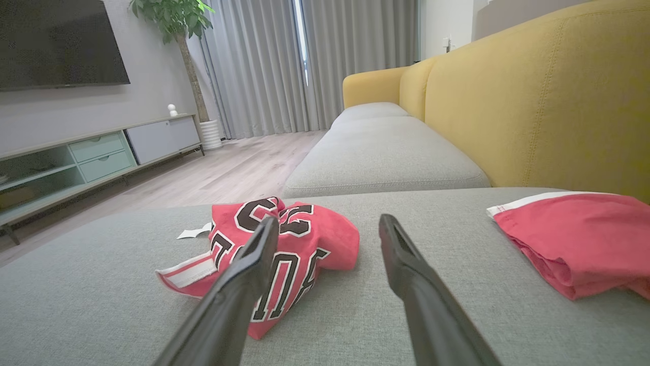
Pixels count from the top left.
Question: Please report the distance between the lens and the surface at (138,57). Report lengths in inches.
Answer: Looks like 99.7in.

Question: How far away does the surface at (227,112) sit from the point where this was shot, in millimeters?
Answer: Around 3836mm.

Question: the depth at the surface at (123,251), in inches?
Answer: Maybe 14.9in.

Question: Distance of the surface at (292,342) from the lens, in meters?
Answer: 0.211m from the camera.

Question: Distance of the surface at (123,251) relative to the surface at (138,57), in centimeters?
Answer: It's about 314.4cm.

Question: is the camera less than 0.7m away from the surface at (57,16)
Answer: No.

